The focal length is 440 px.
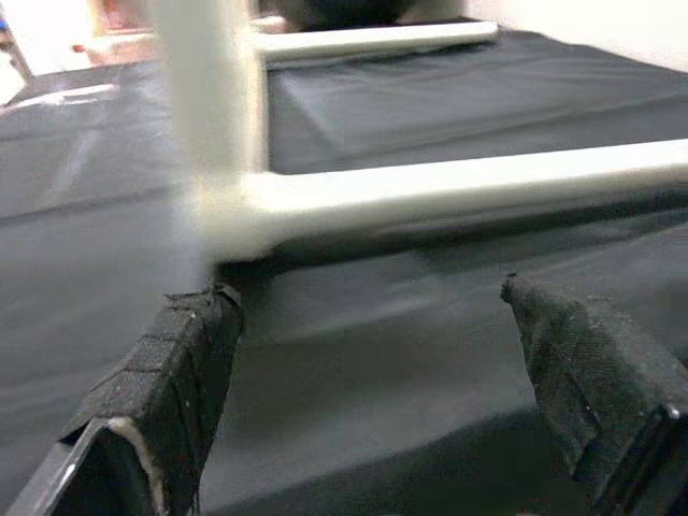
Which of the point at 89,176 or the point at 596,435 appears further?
the point at 89,176

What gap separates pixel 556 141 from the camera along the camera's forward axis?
416 mm

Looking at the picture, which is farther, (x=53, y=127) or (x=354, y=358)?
(x=53, y=127)

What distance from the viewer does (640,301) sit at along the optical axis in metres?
0.234

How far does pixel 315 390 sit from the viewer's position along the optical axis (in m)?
0.207

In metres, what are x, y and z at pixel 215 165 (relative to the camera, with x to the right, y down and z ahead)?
(-0.069, -0.049, 0.230)

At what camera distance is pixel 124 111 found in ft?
1.882

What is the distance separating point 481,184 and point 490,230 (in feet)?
0.119

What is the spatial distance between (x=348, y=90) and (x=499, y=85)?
0.197m

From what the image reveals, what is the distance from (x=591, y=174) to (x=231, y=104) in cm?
23.2

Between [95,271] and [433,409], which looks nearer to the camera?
[433,409]

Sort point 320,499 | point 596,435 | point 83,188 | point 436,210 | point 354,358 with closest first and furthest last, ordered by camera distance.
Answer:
point 596,435
point 320,499
point 354,358
point 436,210
point 83,188

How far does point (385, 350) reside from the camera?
0.222 m

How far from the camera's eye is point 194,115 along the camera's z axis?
0.213 metres

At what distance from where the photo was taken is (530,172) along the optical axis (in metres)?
0.284

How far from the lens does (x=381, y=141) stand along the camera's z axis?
438 mm

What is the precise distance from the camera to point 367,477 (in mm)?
177

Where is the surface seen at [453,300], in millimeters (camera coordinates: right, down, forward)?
(60, 24, 246)

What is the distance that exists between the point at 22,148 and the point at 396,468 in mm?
537

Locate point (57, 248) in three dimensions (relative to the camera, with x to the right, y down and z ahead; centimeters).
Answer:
(-21.3, -0.7, 32.1)

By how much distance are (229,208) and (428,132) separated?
10.67 inches

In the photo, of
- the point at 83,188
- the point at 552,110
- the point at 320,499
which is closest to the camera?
the point at 320,499

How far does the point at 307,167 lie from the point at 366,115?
0.143m
